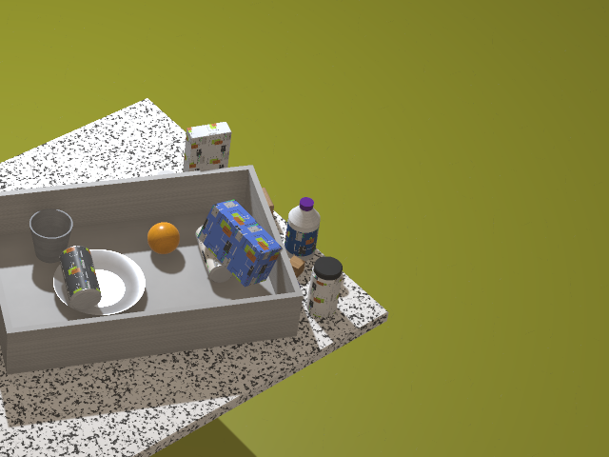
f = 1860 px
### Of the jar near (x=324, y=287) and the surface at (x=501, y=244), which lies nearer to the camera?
jar near (x=324, y=287)

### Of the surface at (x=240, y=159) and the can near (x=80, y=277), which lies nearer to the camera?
can near (x=80, y=277)

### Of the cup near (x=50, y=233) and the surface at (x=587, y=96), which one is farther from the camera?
surface at (x=587, y=96)

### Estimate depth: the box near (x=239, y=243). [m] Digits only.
3.8

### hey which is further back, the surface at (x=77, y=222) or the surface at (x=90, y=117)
surface at (x=90, y=117)

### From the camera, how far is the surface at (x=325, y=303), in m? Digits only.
3.9

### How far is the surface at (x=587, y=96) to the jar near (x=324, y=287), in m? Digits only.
2.2

